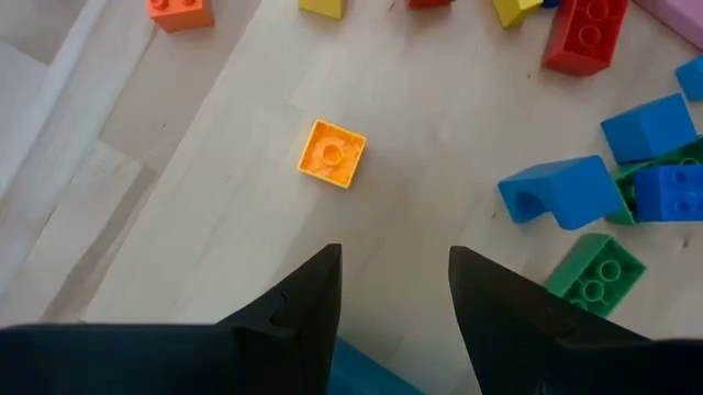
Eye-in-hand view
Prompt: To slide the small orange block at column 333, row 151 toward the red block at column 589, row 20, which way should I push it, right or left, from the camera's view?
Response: right

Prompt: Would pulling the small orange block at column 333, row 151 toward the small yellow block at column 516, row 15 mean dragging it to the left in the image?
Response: no

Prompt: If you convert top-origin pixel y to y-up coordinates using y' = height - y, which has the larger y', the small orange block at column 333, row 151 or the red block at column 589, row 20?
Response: the red block

